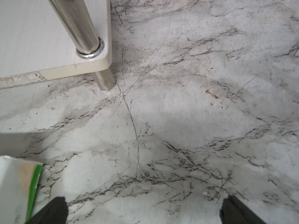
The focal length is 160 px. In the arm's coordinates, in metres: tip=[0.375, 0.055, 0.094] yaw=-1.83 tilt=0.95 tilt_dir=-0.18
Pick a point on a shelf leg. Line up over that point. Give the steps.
Shelf leg: pixel (90, 47)
Spot straight below the gripper: (153, 207)
Gap right in the picture ~ -0.057 m
Gap up in the picture ~ 0.133 m
Picture right, in the arm's axes = (cos(yaw), sin(yaw)) = (cos(-1.83), sin(-1.83)) = (-0.256, -0.967)
Picture up, in the arm's axes = (-sin(yaw), cos(yaw)) = (0.967, -0.256)
Move = gap right * picture right + gap up * picture up = -0.057 * (-0.256, -0.967) + 0.133 * (0.967, -0.256) = (0.143, 0.021) m
Goal = tip + move = (0.375, 0.055) + (0.143, 0.021) = (0.518, 0.076) m
Distance to move = sqrt(0.143**2 + 0.021**2) = 0.145 m
Lined up to begin with (within 0.02 m)? 0.145 >= 0.02, so no
